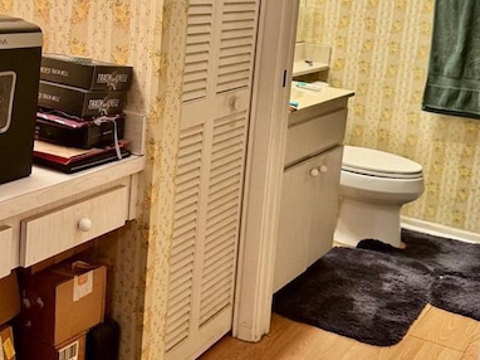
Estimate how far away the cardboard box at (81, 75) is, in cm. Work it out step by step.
Opposite edges: (40, 66), (132, 82)
Physical size ≈ 24.7 cm
Size in pixels = √((132 − 40)² + (82 − 66)²) = 93 px
Focal length ≈ 760 px
Depth = focal length × physical size / size in pixels = 760 × 24.7 / 93 = 201.8 cm
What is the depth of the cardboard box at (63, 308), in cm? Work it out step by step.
Opposite edges: (20, 303), (106, 303)
Physical size ≈ 22.0 cm
Size in pixels = 106 − 20 = 86 px
Depth = focal length × physical size / size in pixels = 760 × 22.0 / 86 = 194.4 cm
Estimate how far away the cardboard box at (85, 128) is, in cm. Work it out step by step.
Opposite edges: (35, 129), (123, 133)
Physical size ≈ 23.4 cm
Size in pixels = √((123 − 35)² + (133 − 129)²) = 88 px
Depth = focal length × physical size / size in pixels = 760 × 23.4 / 88 = 202.1 cm
